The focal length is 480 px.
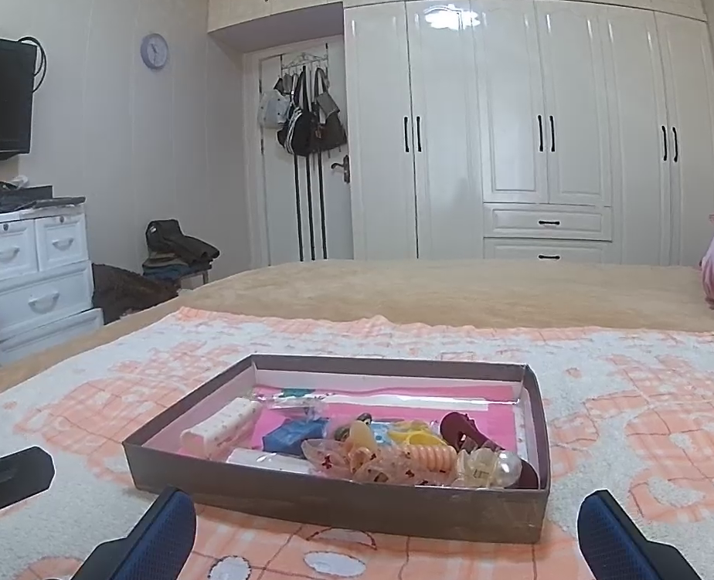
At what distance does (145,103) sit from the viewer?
2.420 m

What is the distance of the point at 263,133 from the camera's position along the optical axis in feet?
11.623

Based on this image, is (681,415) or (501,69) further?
(501,69)

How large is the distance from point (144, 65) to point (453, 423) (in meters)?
2.800

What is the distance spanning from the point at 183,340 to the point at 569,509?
64.7cm

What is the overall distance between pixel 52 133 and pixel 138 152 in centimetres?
66.1

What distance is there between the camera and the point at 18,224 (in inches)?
52.34

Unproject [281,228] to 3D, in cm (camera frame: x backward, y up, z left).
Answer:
(-364.5, 48.6, 58.3)

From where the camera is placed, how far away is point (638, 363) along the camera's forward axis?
52.0 cm

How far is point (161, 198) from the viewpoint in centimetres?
262.5

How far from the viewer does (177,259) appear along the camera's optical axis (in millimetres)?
2468

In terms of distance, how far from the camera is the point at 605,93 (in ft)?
7.892

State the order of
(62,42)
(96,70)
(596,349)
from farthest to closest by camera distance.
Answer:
(96,70)
(62,42)
(596,349)

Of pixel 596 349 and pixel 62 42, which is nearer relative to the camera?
pixel 596 349

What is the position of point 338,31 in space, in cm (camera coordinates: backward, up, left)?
(-316.3, 194.0, 16.5)

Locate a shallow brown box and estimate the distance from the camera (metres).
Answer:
(345,501), 0.263 metres

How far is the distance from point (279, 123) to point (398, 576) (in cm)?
355.8

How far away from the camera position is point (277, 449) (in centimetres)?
33.9
